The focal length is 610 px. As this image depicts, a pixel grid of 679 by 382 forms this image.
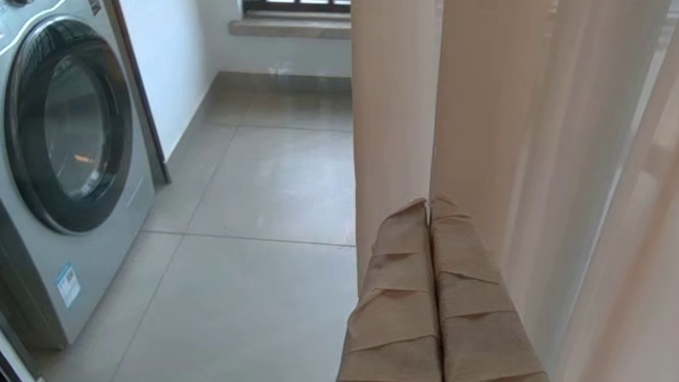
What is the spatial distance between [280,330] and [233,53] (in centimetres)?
100.5

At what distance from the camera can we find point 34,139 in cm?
118.5

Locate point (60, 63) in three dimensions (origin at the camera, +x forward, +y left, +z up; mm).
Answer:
(1245, 542, 245)

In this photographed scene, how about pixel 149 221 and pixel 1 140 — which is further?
pixel 149 221

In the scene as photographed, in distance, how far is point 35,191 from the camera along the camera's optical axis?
119.1 cm

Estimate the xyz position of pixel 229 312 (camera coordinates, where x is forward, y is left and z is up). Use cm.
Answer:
(143.3, 25.9, -29.1)

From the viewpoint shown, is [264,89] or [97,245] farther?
[264,89]

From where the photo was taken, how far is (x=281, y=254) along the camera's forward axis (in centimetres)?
154.0

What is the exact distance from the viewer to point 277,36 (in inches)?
76.46

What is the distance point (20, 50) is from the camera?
3.757 ft

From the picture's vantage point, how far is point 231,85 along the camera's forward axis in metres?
2.04

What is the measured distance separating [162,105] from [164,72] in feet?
0.28

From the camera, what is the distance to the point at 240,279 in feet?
4.92

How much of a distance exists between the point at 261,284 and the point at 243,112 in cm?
67.3

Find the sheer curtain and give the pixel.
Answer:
(618, 190)

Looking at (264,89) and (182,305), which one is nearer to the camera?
(182,305)

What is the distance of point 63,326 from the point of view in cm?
133.8

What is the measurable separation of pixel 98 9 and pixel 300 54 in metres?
0.71
